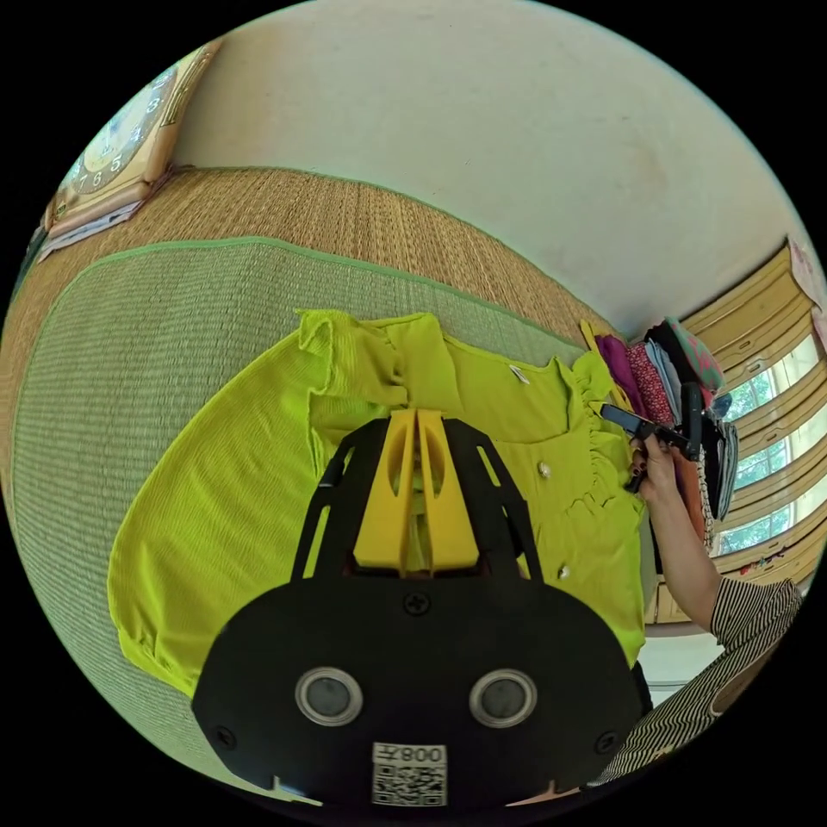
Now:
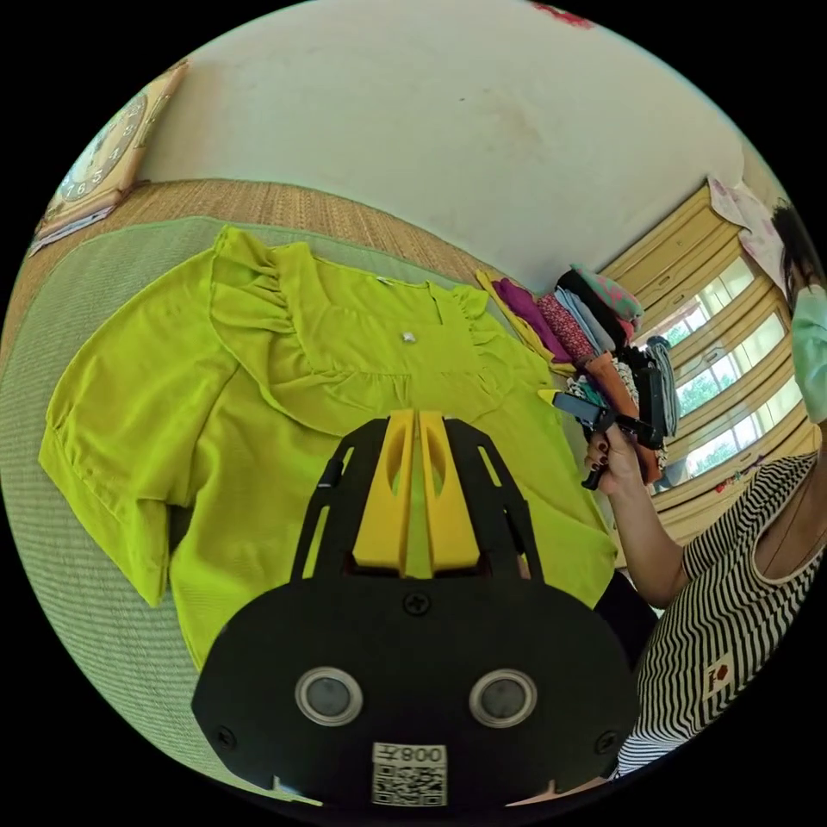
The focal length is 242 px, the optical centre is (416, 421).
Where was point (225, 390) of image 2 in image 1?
hidden
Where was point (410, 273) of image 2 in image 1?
[534, 341]
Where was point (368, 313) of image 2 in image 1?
[508, 435]
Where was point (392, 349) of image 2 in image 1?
[530, 489]
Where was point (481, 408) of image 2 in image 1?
[587, 536]
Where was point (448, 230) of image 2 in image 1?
[555, 265]
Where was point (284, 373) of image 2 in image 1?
hidden
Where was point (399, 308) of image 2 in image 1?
[533, 416]
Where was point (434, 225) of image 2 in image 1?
[542, 258]
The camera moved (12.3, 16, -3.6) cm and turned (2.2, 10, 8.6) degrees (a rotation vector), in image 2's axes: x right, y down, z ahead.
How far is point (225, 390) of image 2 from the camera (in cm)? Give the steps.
In image 1: hidden, so can't triangulate
Depth ≈ 15.2 cm
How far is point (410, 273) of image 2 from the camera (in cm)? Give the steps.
In image 1: (534, 341)
Lens distortion: too large to triangulate
Depth ≈ 43.5 cm
